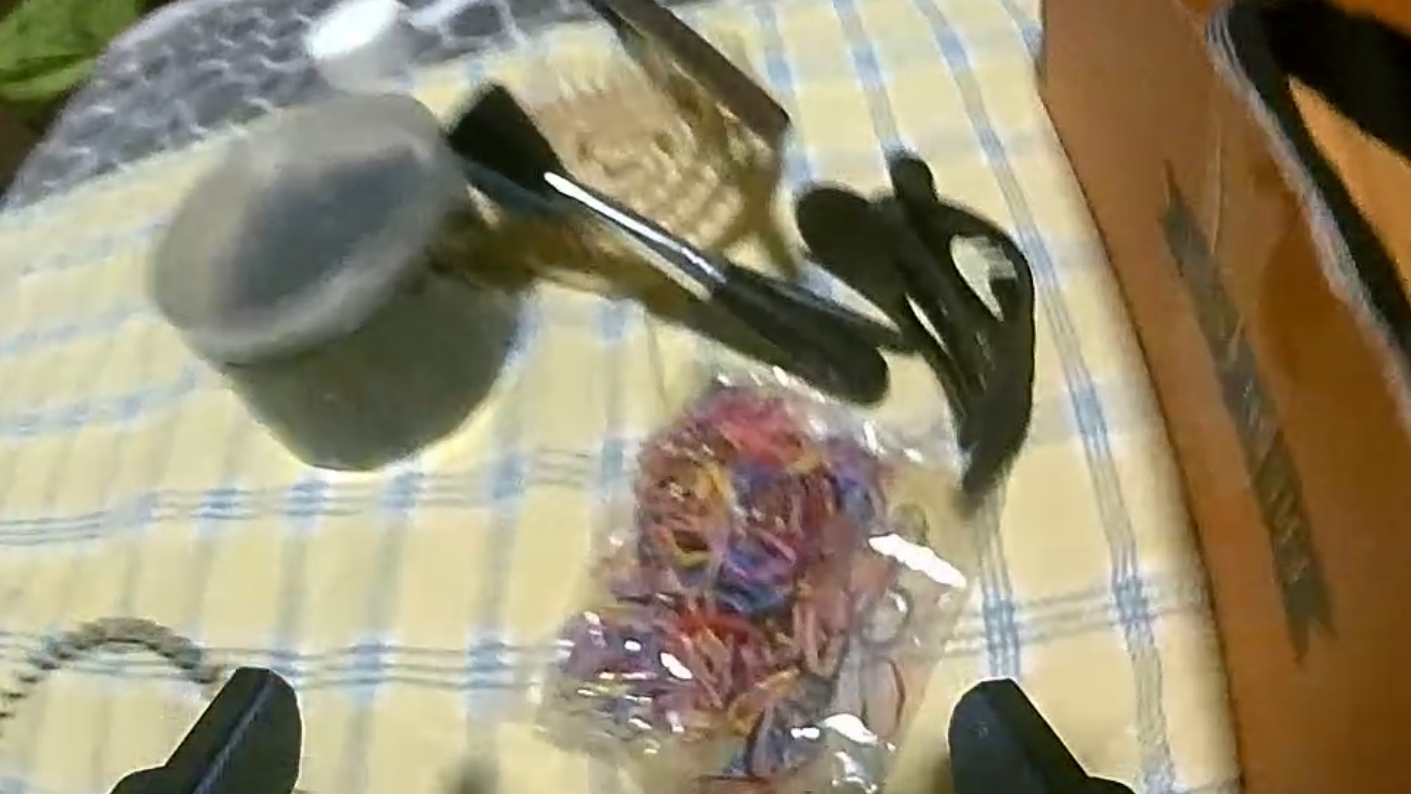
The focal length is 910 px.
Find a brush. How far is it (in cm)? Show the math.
Location: (830, 346)
Edge pixels: (458, 117), (887, 384)
Size in pixels = sqrt((887 - 458)^2 + (384 - 117)^2) = 505 px
Physical size: about 11.8 cm
Depth = focal length * physical size / size in pixels = 910 * 11.8 / 505 = 21.3 cm
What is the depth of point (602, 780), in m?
0.167
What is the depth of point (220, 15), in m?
0.437
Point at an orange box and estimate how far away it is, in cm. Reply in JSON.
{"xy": [1325, 504], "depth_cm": 10.1}
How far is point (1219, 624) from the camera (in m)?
0.149
